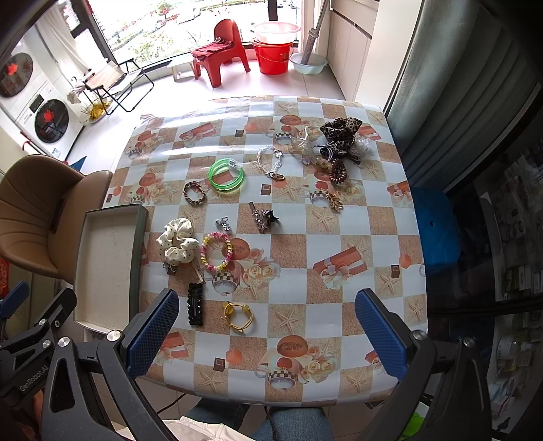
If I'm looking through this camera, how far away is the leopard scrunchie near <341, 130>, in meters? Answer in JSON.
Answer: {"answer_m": 0.412}
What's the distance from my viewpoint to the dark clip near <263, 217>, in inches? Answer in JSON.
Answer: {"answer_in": 15.9}
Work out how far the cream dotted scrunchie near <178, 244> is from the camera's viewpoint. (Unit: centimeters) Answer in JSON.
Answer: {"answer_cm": 38.4}
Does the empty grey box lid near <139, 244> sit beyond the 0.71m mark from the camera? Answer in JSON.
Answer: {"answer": false}
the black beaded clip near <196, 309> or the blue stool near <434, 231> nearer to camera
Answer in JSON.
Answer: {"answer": "black beaded clip"}
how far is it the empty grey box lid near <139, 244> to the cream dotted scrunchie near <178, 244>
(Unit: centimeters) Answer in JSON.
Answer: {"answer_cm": 10.0}
